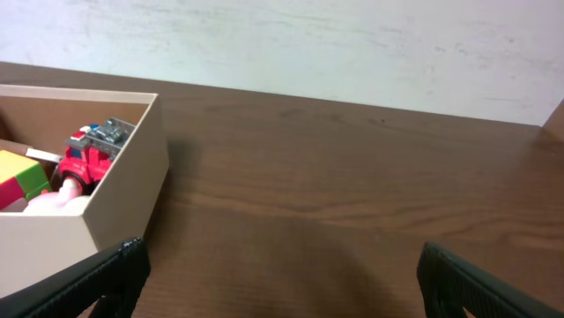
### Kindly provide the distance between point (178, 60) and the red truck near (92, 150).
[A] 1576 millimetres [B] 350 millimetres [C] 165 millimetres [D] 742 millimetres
B

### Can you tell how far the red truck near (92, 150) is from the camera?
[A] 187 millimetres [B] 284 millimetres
B

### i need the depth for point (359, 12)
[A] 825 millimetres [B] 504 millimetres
B

